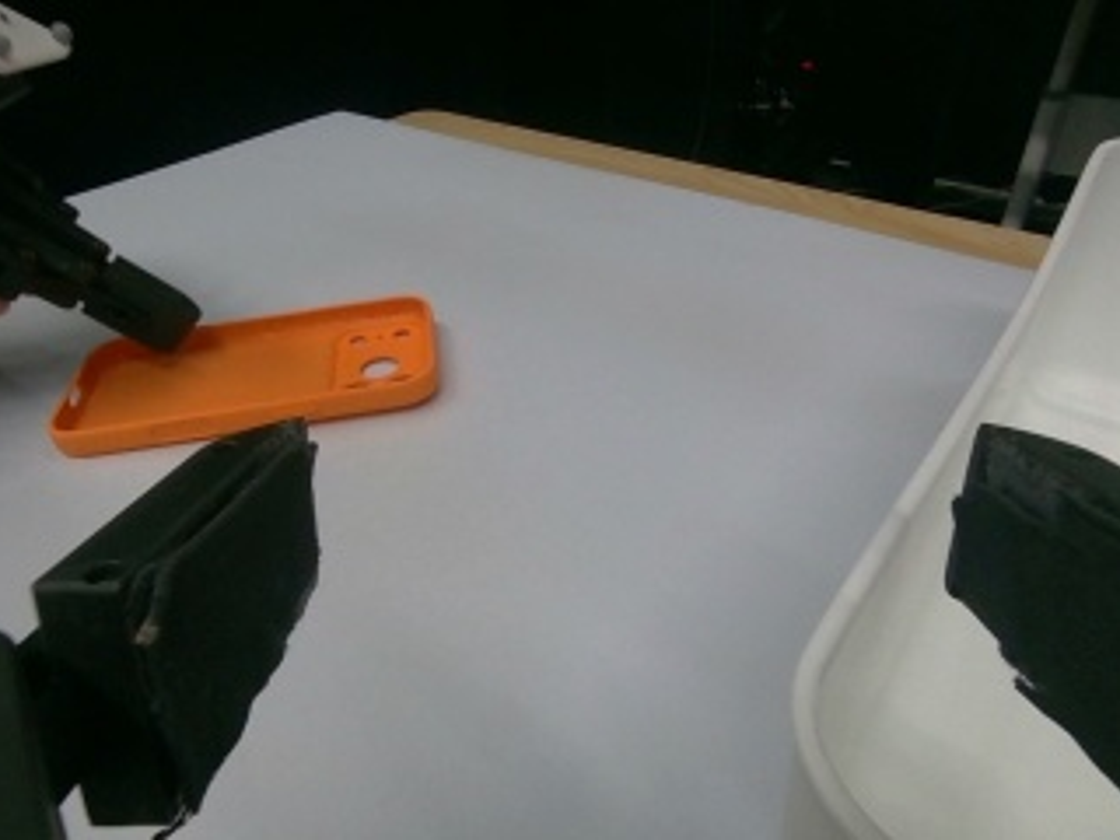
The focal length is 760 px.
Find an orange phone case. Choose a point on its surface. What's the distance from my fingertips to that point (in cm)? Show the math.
Where the fingertips would meet: at (614, 475), depth ≈ 11.2 cm
Orange phone case: at (341, 358), depth ≈ 33.8 cm
Ahead = object depth - fingertip depth = 33.8 - 11.2 = 22.6 cm
Right of the fingertips ≈ -10.4 cm
Down from the fingertips ≈ -3.5 cm
Total distance = √(ahead² + right² + down²) = √(22.6² + (-10.4)² + (-3.5)²) = 25.1 cm
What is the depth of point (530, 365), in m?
0.33
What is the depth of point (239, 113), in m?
1.19
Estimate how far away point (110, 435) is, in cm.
29.1
